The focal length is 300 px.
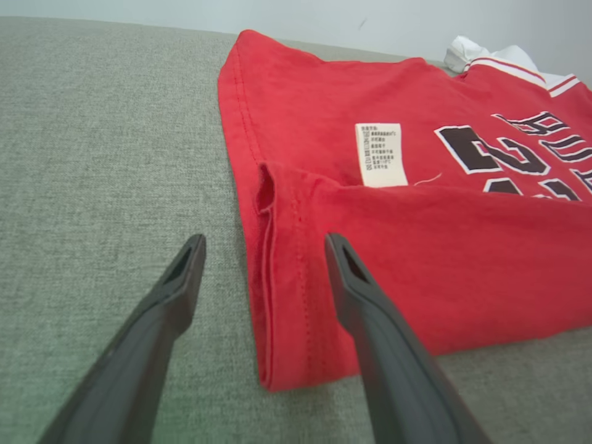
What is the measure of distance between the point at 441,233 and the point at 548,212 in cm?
6.9

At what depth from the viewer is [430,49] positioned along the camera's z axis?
0.56 m

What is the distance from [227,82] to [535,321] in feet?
0.69

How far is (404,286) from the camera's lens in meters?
0.13

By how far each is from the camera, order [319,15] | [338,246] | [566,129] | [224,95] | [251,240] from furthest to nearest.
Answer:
[319,15] > [566,129] > [224,95] > [251,240] > [338,246]

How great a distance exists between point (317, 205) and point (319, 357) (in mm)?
63

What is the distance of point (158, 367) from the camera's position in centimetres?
6.5

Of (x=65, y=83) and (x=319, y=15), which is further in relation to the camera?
(x=319, y=15)

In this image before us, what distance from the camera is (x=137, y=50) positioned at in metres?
0.22

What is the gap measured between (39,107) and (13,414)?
15.3 cm

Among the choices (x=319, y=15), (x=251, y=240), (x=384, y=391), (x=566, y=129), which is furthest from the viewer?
(x=319, y=15)

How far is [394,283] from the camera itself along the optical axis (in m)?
0.13

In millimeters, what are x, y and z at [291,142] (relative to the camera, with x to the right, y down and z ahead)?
(-3, -43, 165)

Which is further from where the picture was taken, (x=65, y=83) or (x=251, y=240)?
(x=65, y=83)

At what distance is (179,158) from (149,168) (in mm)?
15

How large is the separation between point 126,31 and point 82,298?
263 mm

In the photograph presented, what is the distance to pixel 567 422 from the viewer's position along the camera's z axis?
0.11 metres

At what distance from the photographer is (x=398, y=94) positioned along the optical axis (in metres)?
0.24

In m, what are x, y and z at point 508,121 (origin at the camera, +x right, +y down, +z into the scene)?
(0.166, -0.079, 0.250)

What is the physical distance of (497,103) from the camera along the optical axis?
0.867 feet

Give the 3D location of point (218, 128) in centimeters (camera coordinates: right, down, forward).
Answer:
(-4.3, -5.2, 16.4)

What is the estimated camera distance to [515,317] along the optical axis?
13.5 centimetres

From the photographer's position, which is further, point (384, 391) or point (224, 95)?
point (224, 95)
